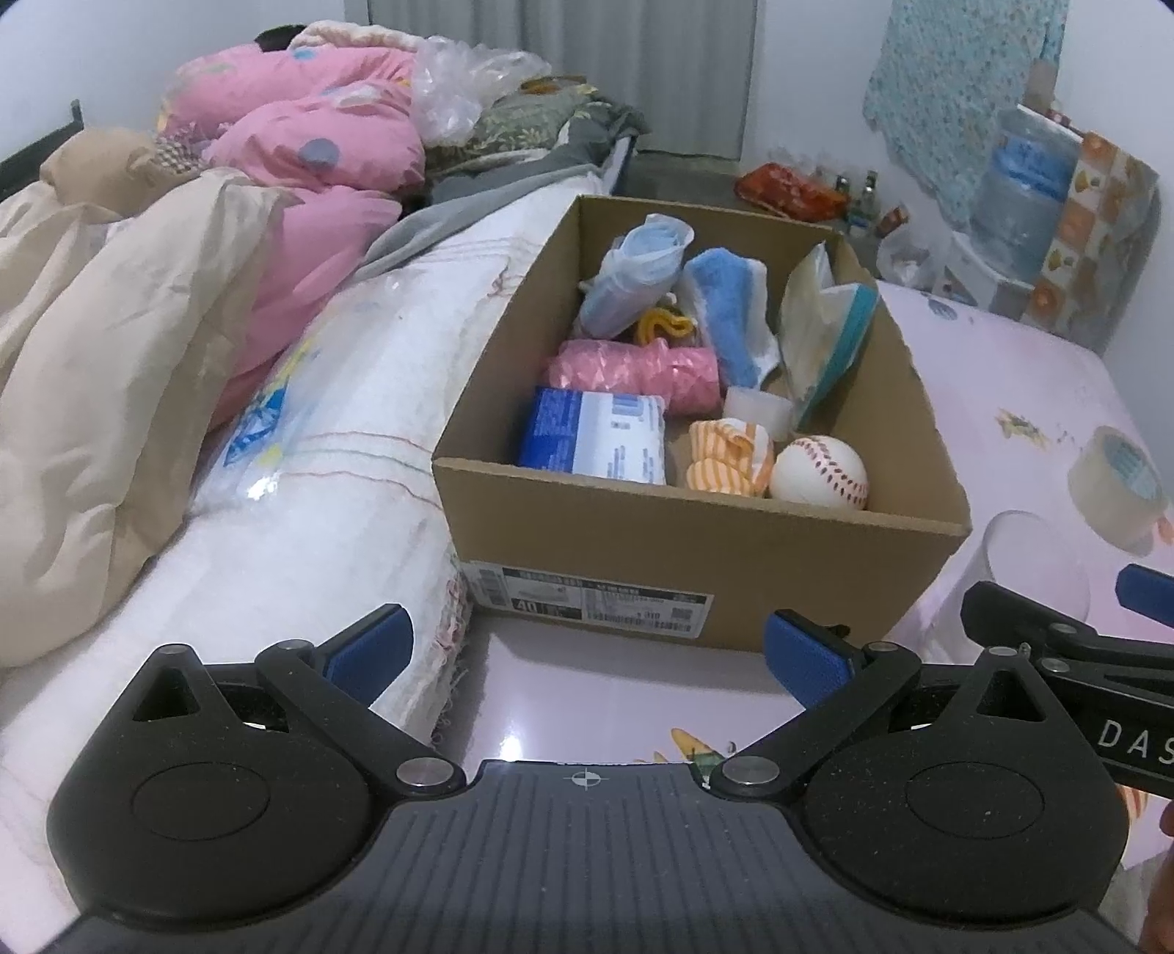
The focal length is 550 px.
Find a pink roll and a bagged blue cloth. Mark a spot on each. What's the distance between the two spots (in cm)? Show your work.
Pink roll: pixel (633, 369), depth ≈ 34.4 cm
Bagged blue cloth: pixel (637, 272), depth ≈ 33.8 cm
Gap in the image plane ≈ 6.4 cm
Depth gap = 34.4 - 33.8 = 0.6 cm
Total distance = √(gap in the image plane² + depth gap²) = √(6.4² + 0.6²) = 6.4 cm
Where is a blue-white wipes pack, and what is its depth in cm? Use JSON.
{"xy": [593, 435], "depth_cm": 28.3}
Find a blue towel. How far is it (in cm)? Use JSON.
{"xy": [727, 309], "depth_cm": 35.9}
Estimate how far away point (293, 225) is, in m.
0.345
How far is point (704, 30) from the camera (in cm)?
197.7
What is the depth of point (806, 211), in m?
1.859
